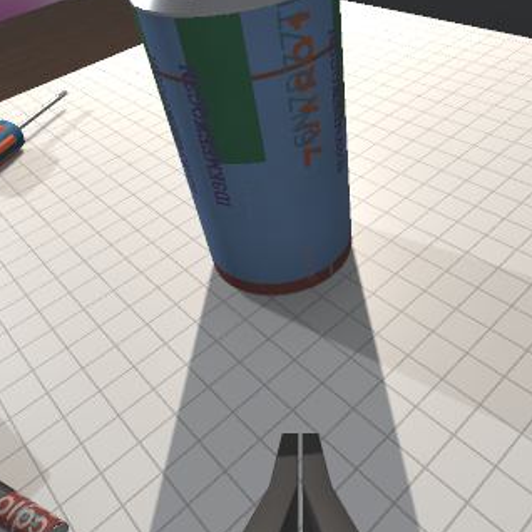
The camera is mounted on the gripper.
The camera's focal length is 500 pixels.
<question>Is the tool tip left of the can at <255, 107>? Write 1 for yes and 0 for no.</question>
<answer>0</answer>
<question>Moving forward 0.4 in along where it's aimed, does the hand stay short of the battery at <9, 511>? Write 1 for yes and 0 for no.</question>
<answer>1</answer>
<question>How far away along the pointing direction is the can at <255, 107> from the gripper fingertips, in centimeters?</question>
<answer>5.2 cm</answer>
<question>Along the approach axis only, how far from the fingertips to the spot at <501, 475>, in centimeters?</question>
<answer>2.7 cm</answer>
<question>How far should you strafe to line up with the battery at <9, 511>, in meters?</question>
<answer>0.090 m to the left</answer>
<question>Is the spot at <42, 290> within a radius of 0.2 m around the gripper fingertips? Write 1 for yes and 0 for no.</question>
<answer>1</answer>
